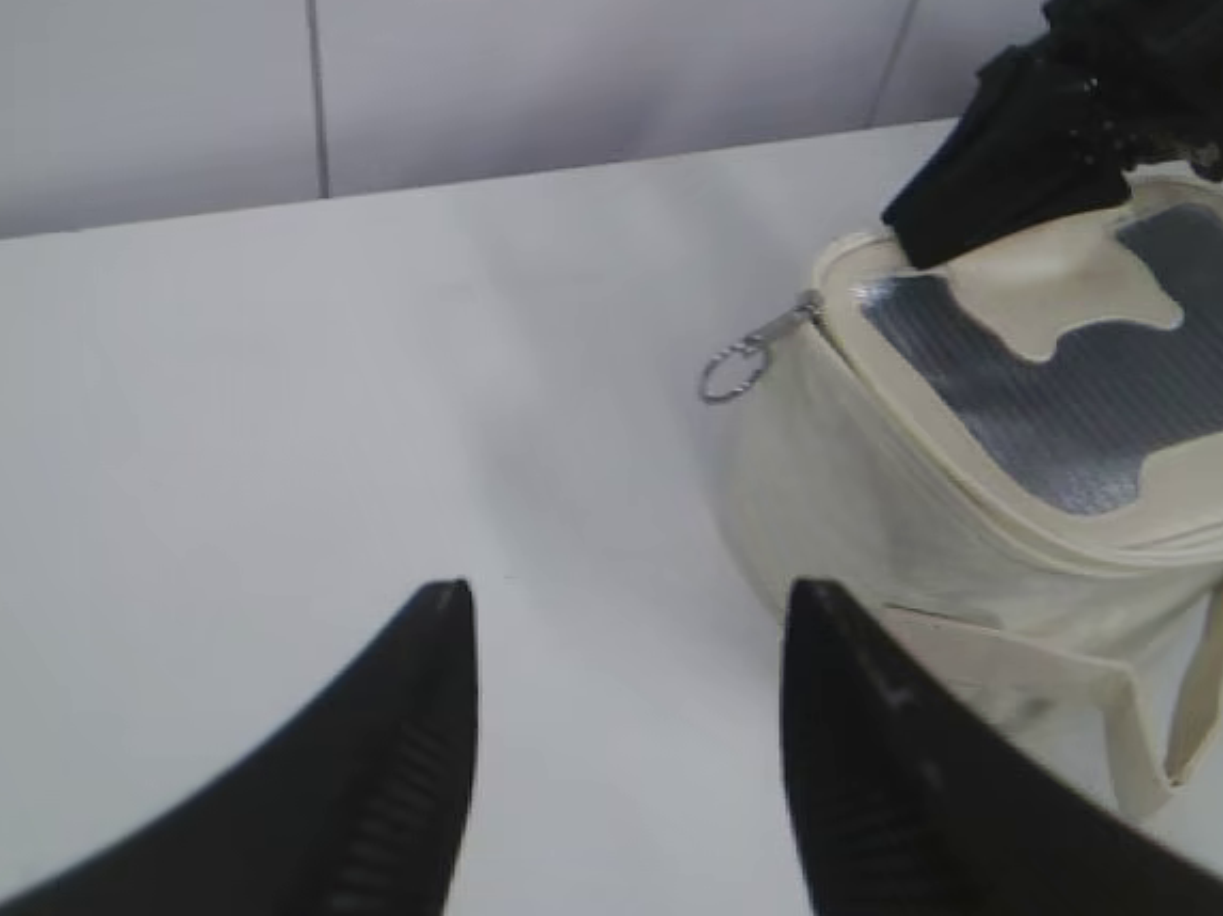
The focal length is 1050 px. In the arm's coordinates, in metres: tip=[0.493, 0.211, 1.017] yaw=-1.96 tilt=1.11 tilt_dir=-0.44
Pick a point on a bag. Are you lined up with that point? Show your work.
Bag: at (948, 513)
Going straight down, the gripper lands: below the image
Gap right in the image ≈ 0.106 m
Gap up in the image ≈ 0.115 m
Image right, in the arm's axes = (cos(yaw), sin(yaw)) = (cos(-1.96), sin(-1.96)) = (-0.379, -0.925)
Image up, in the arm's axes = (-sin(yaw), cos(yaw)) = (0.925, -0.379)
Move = gap right × image right + gap up × image up = 0.106 × (-0.379, -0.925) + 0.115 × (0.925, -0.379) = (0.066, -0.142) m
New position = tip + move = (0.493, 0.211) + (0.066, -0.142) = (0.559, 0.069) m
Length of the move = √(0.066² + (-0.142)²) = 0.157 m
Lined up (within 0.02 m)? 0.157 ≥ 0.02, so no
